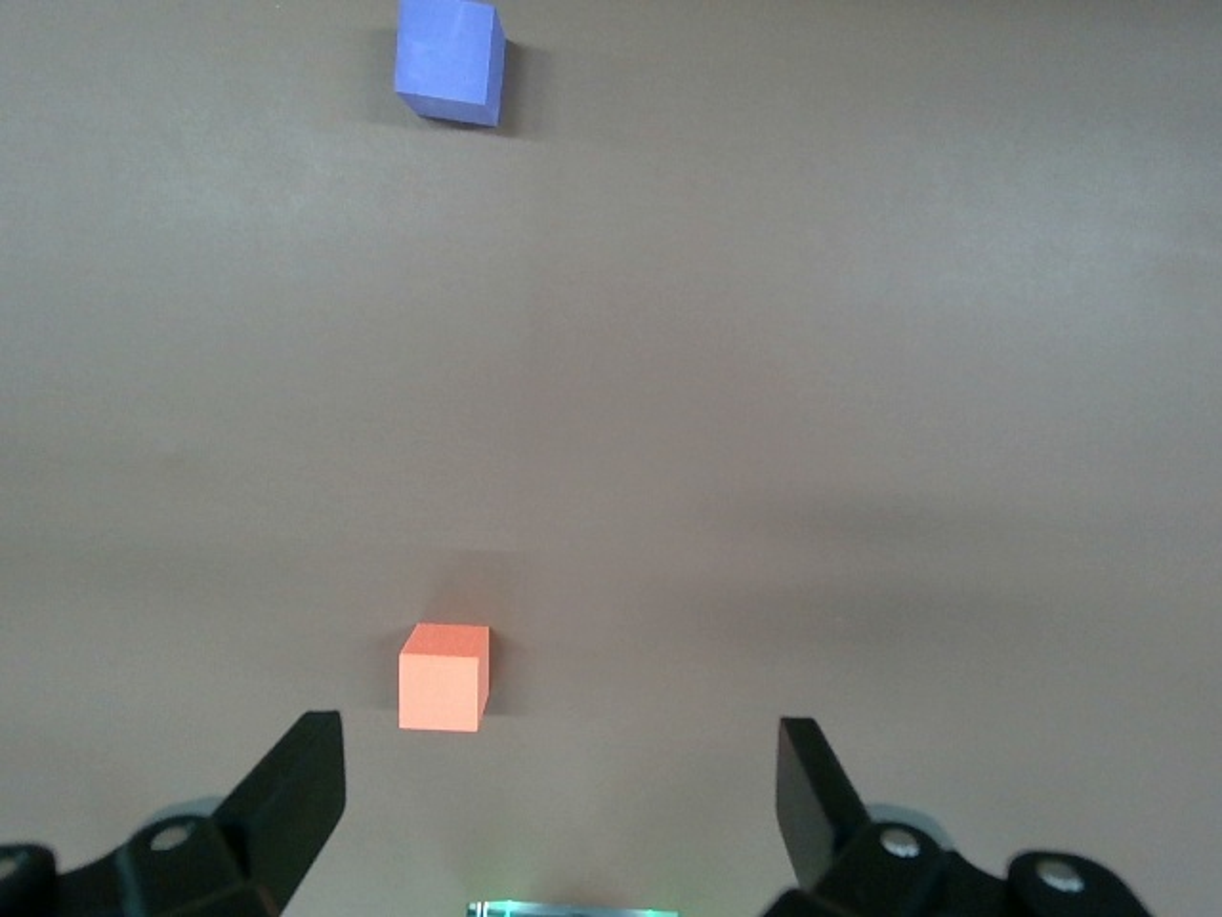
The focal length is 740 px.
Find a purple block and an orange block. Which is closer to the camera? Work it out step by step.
Purple block: at (449, 58), depth ≈ 48.0 cm
Orange block: at (443, 677), depth ≈ 56.2 cm
Compare the depths: 48.0 < 56.2
Closer: purple block
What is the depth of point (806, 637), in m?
0.624
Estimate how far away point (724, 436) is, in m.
0.587
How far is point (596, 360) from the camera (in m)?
0.572
